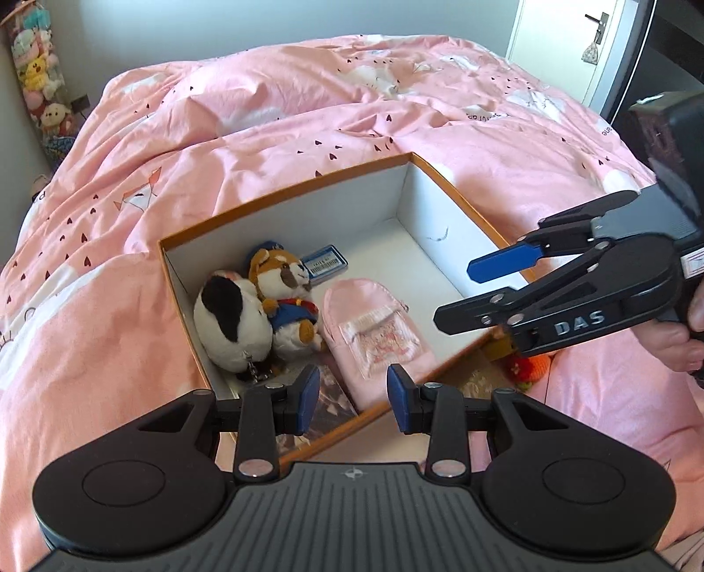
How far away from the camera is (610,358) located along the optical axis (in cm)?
27.5

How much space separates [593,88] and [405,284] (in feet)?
7.133

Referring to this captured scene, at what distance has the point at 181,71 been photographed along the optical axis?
27.10 inches

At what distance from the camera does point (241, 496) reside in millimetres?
51

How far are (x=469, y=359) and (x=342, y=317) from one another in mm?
131

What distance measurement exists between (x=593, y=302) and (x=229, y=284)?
0.824 feet

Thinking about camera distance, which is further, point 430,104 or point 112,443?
point 430,104

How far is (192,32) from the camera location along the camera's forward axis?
1.197 meters

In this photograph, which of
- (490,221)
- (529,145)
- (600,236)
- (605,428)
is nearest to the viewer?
(600,236)

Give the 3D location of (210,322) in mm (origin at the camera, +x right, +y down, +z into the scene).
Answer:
(-119, 23, 256)

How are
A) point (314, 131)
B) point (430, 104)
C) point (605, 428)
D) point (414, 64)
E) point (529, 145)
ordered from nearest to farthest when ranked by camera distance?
point (605, 428), point (529, 145), point (314, 131), point (430, 104), point (414, 64)

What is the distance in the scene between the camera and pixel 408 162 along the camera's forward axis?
365mm

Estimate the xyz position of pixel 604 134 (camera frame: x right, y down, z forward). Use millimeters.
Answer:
(737, -467, 664)

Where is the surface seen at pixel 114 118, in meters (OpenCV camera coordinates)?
(-0.578, -0.426, 0.552)

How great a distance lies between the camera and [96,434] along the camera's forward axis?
0.526 feet

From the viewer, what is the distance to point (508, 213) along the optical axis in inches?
14.67

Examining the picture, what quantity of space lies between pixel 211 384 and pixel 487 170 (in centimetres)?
41.3

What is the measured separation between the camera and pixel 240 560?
3.6 cm

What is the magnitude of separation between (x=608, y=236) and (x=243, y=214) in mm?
288

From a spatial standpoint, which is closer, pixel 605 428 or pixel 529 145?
pixel 605 428

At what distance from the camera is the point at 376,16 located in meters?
1.455

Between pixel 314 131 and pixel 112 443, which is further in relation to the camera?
pixel 314 131

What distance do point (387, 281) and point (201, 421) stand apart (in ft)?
1.082
